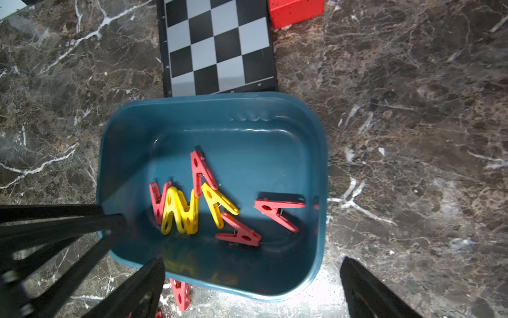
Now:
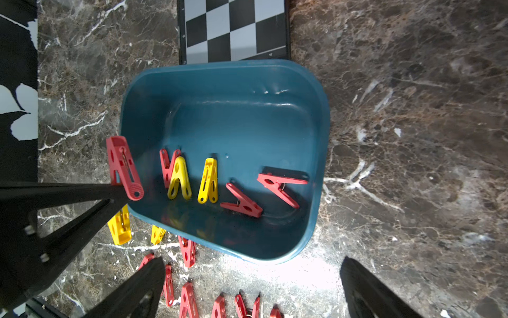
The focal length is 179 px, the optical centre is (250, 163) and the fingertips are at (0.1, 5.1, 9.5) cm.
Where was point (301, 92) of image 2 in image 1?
[292, 119]
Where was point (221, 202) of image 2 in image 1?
[217, 234]
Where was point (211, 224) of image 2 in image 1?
[208, 260]
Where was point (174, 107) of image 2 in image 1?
[159, 137]
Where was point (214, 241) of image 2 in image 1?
[214, 280]
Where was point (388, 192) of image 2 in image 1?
[380, 208]
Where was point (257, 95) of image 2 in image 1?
[247, 123]
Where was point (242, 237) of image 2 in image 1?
[244, 270]
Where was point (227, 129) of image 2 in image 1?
[219, 157]
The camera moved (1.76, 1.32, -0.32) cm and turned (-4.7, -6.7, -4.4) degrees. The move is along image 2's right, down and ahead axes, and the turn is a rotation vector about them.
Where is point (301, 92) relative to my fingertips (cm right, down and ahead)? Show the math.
In image 1: (292, 119)
Lens distortion: small
Corrected for the turn = (292, 119) rotated by (4.7, 6.7, 4.4) degrees = (320, 106)
Shift in x = 320 - 301 = 19 px
Pixels from centre = 320 - 250 = 70 px
Depth = (focal length × move right - pixels from centre × move ahead) / shift = (179 × 1.76 - 70 × (-0.32)) / 19 = (315.04 - (-22.4)) / 19 = 337.44 / 19 = 17.8 cm
Right of the camera ≈ 5.0 cm
Down from the camera ≈ -6.5 cm
Offset = (right, down, depth) - fingertips = (5.0, -6.5, 17.8) - (0.1, 5.1, 9.5) = (4.9, -11.6, 8.3) cm
Is that point where the fingertips would close? no
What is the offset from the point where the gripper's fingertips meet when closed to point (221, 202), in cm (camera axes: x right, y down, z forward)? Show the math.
In image 1: (217, 234)
Lens distortion: small
Corrected for the turn = (217, 234) rotated by (4.7, 6.7, 4.4) degrees = (234, 215)
Shift in x = 234 - 221 = 13 px
Pixels from centre = 234 - 250 = -16 px
Depth = (focal length × move right - pixels from centre × move ahead) / shift = (179 × 1.76 - (-16) × (-0.32)) / 13 = (315.04 - 5.12) / 13 = 309.92 / 13 = 23.8 cm
Right of the camera ≈ -3.9 cm
Down from the camera ≈ 4.9 cm
Offset = (right, down, depth) - fingertips = (-3.9, 4.9, 23.8) - (0.1, 5.1, 9.5) = (-4.0, -0.2, 14.3) cm
Is that point where the fingertips would close? no
